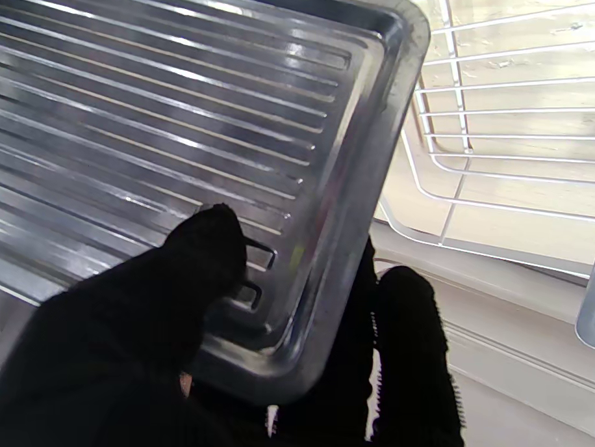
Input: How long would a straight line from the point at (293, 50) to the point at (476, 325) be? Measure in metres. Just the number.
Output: 0.482
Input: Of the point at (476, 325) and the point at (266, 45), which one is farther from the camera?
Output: point at (476, 325)
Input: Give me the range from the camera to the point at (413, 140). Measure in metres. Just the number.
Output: 0.392
